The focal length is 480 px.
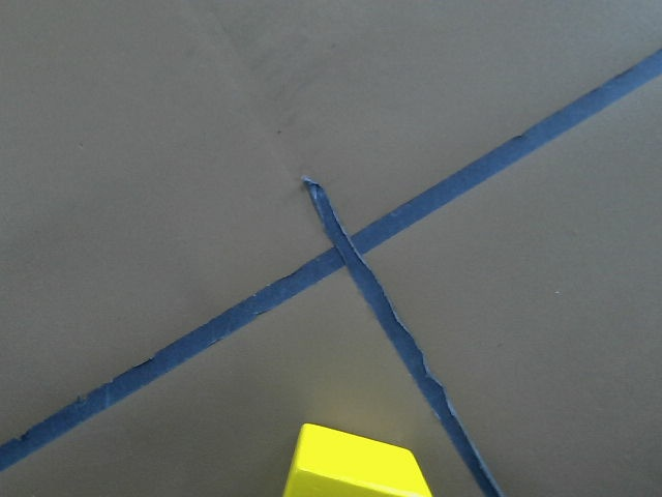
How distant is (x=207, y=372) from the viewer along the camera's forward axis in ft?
0.696

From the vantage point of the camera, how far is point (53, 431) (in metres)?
0.210

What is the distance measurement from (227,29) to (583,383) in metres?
0.228

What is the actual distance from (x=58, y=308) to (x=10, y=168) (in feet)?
0.224

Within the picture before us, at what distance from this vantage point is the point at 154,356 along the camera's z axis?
213mm

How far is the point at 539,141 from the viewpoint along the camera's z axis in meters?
0.220

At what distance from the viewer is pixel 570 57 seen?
22.3 centimetres

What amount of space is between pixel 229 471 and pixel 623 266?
7.74 inches

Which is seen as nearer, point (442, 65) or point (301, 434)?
point (301, 434)

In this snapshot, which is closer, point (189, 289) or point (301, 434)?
point (301, 434)

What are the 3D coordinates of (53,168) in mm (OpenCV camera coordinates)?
(-127, -38, 220)

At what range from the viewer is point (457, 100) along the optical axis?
0.222 meters

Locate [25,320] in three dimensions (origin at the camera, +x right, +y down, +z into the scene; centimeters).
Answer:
(-13.7, 3.1, 21.4)

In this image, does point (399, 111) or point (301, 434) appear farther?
point (399, 111)

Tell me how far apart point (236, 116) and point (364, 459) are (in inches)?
6.16

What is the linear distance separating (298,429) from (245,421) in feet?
0.076

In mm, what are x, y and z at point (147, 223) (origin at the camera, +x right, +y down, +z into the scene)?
(-83, -13, 218)

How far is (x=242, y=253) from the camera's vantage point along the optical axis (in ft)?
0.710

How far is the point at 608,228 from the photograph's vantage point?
21.7 centimetres

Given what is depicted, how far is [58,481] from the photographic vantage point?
20.8 cm

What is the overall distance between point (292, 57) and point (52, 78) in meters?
0.112
